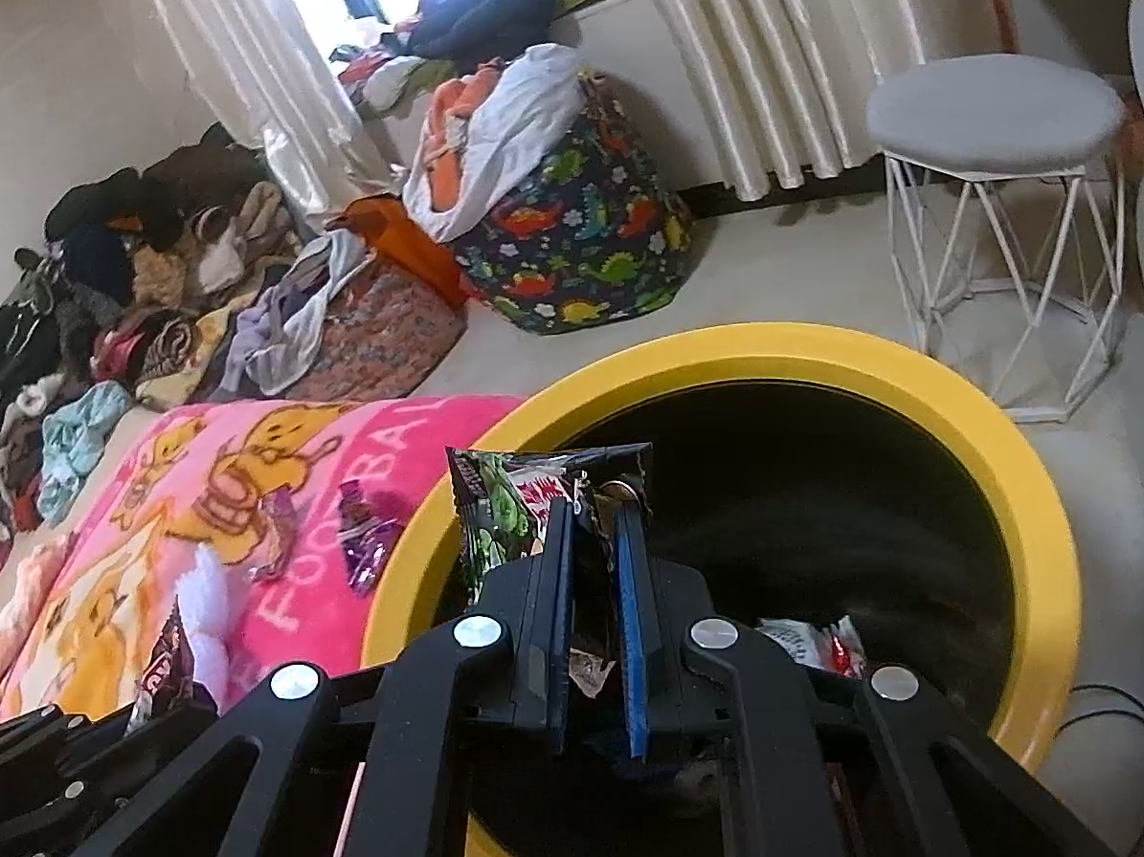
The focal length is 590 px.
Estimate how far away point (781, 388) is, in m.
0.265
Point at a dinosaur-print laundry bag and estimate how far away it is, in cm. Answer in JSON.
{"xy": [589, 243], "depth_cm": 117.7}
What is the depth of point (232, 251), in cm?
154.7
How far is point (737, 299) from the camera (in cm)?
121.2
